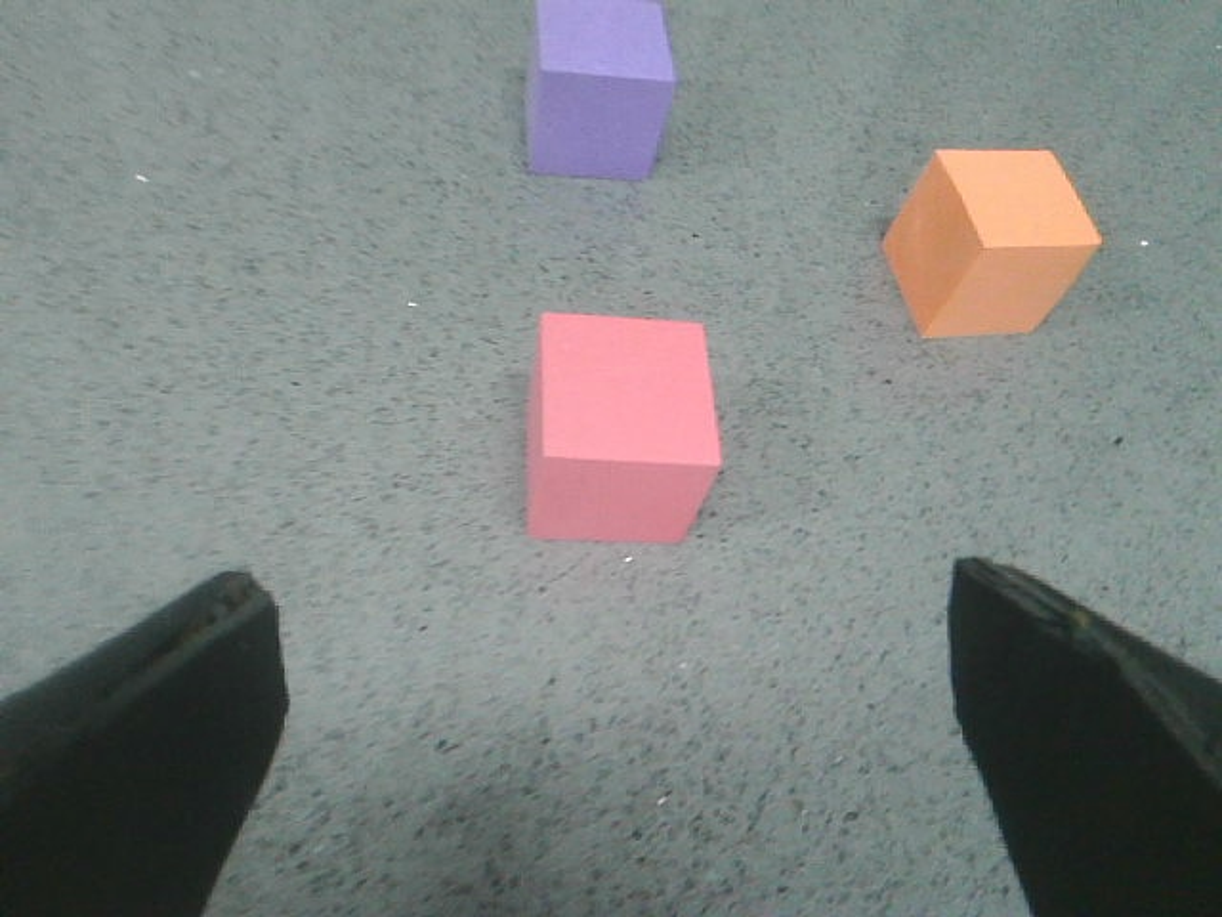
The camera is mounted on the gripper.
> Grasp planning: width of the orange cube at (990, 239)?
3.8in.
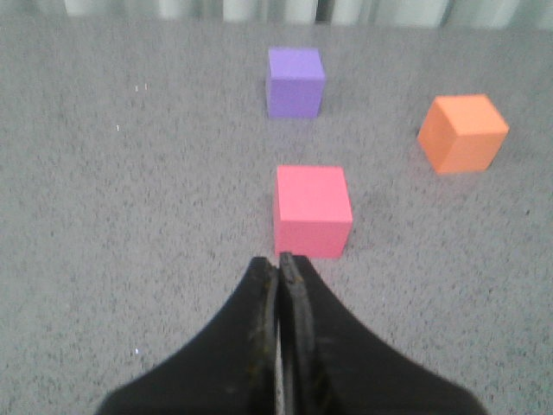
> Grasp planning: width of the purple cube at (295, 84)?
2.6in.
